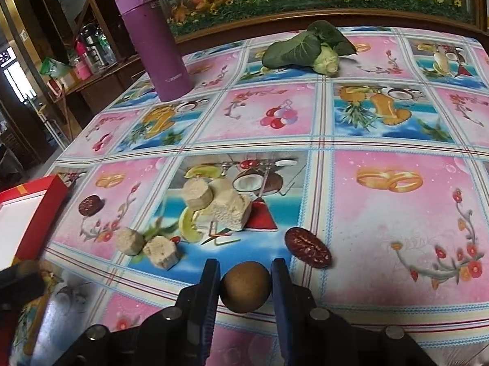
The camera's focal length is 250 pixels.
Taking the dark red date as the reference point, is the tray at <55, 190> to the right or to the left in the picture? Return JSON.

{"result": "left"}

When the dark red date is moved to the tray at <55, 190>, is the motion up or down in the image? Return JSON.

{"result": "up"}

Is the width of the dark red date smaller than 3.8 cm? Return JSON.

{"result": true}

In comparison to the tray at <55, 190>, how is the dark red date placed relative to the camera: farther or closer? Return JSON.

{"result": "closer"}

